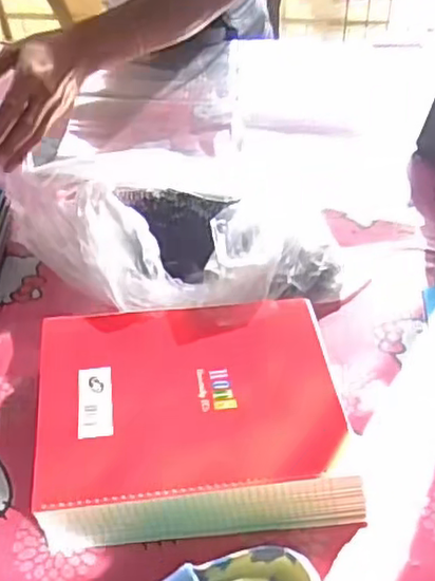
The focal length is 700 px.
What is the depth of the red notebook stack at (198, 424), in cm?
59.9
